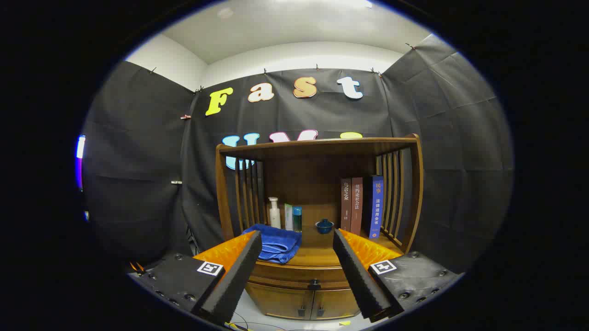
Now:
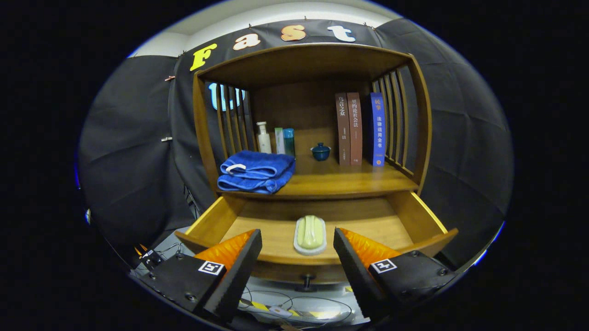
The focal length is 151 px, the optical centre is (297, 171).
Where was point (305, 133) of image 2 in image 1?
[311, 207]
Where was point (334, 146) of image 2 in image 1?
[336, 221]
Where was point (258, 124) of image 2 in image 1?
[271, 199]
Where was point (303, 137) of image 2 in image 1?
[309, 211]
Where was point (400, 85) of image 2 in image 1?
[400, 165]
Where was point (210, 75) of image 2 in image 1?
[231, 152]
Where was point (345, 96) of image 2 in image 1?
[350, 182]
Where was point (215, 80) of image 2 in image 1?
[234, 155]
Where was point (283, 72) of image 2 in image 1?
[296, 154]
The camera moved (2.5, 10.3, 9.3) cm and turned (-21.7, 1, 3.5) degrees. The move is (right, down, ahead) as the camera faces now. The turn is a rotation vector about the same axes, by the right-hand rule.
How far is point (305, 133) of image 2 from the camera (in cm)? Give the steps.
Same point in image 1: (311, 207)
Lens distortion: too large to triangulate
Estimated depth ~ 62.1 cm
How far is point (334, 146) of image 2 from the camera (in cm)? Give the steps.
Same point in image 1: (336, 221)
Lens distortion: too large to triangulate
Estimated depth ~ 62.4 cm
